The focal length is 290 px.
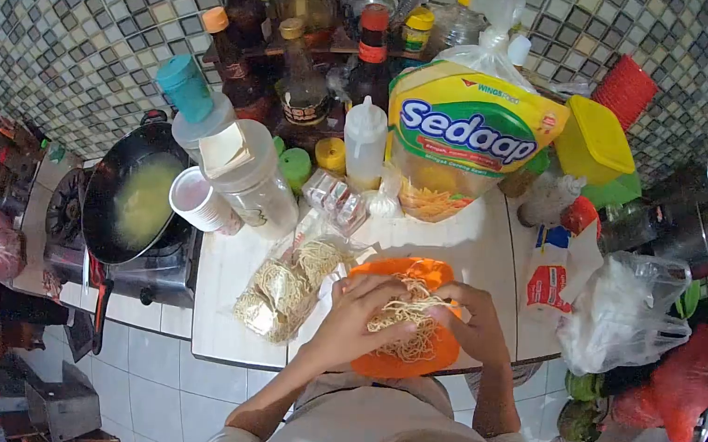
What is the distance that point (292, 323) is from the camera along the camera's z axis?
403mm

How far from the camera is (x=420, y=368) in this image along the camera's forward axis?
387 millimetres

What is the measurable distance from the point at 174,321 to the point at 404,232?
0.62m

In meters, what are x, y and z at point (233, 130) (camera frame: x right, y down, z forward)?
(-0.131, -0.100, 0.284)

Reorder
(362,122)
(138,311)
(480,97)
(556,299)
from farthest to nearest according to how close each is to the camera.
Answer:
(138,311), (556,299), (362,122), (480,97)

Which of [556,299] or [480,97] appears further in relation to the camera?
[556,299]

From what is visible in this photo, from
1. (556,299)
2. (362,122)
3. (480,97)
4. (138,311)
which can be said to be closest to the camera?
(480,97)

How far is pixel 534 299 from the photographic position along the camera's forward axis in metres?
0.41

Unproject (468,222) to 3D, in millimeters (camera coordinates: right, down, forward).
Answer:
(208, 0, 494)

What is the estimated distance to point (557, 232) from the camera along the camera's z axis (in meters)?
0.44

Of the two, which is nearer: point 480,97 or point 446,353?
point 480,97

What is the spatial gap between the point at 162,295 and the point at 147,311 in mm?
174

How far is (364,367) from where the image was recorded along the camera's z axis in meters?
0.39

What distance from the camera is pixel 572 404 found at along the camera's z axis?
988 mm

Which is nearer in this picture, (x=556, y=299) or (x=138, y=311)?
(x=556, y=299)

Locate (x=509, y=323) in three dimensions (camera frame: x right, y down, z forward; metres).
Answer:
(0.279, 0.179, 0.437)

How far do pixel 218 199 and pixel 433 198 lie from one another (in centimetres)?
30.2

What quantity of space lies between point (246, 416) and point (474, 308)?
0.31 metres

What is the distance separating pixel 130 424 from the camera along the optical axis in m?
1.02

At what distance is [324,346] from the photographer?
300 millimetres

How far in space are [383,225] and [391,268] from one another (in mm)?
105

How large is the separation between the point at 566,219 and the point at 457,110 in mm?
362

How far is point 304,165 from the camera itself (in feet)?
1.42
